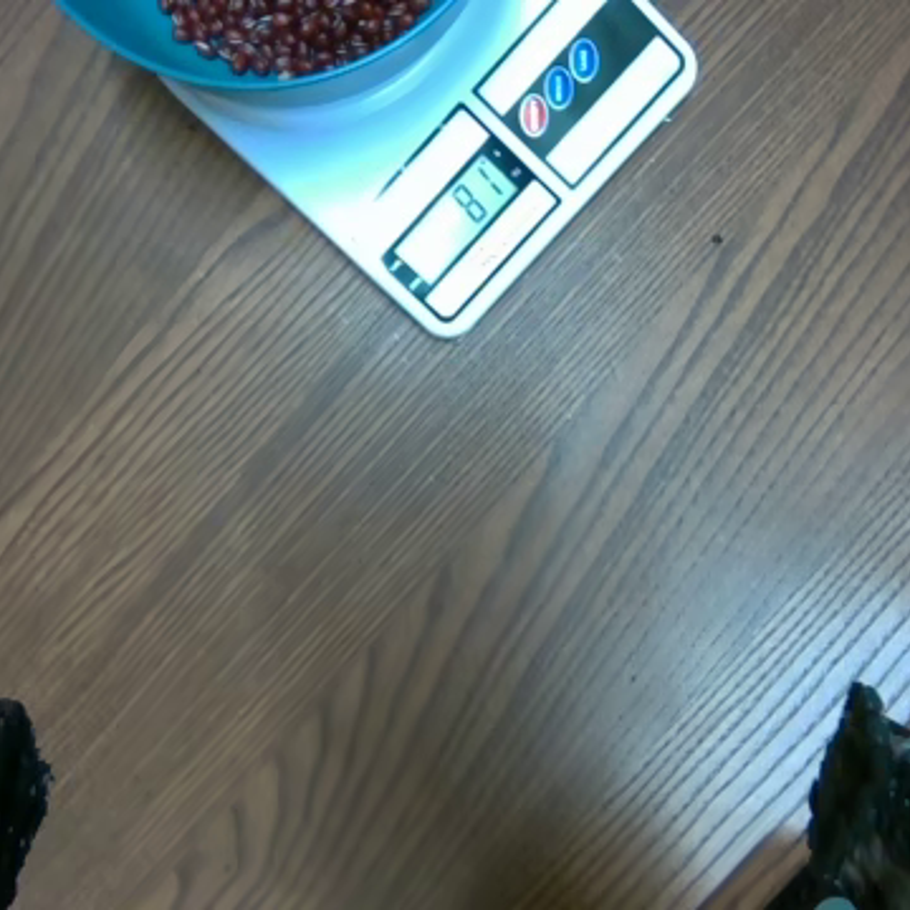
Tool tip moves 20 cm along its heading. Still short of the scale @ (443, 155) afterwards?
Yes.
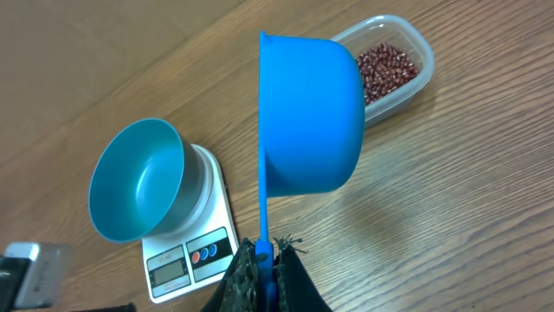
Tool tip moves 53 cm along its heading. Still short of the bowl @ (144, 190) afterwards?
No.
